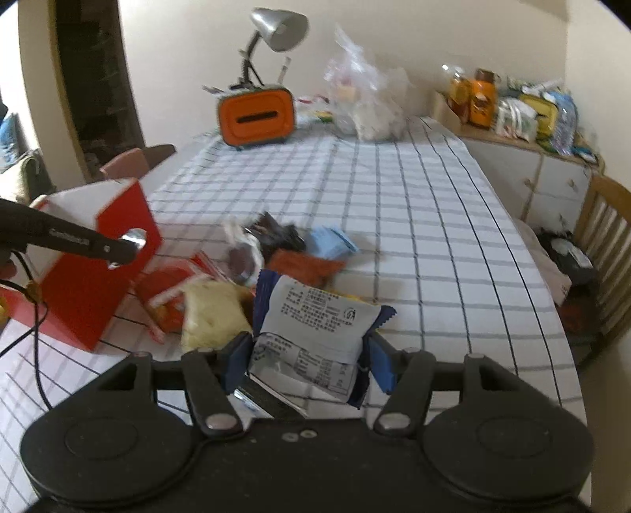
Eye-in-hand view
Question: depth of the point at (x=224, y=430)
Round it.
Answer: I'd estimate 5 cm.

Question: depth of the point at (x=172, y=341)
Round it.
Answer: I'd estimate 27 cm.

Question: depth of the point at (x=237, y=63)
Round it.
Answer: I'd estimate 88 cm.

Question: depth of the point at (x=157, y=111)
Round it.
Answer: I'd estimate 104 cm.

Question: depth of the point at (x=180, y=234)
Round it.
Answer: I'd estimate 42 cm.

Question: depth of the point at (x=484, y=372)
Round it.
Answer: I'd estimate 7 cm.

